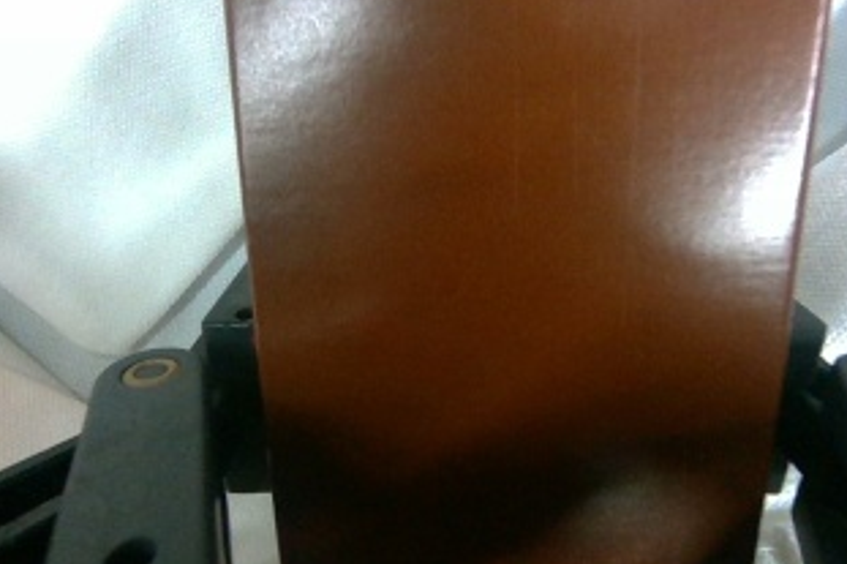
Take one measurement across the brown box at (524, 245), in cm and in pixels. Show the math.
Physical span ≈ 6.0 cm
Endpoints: (249, 245), (796, 245)
Span in the image = 796 − 249 = 547 px
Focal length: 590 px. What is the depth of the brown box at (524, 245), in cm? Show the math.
Distance from the camera = focal length × physical span / span in the image = 590 × 6.0 / 547 = 6.5 cm
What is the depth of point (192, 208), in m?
0.122
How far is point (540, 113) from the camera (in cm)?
6.2
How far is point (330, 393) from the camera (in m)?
0.070
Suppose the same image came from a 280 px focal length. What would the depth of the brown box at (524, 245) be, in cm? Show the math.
Distance from the camera = focal length × physical span / span in the image = 280 × 6.0 / 547 = 3.1 cm
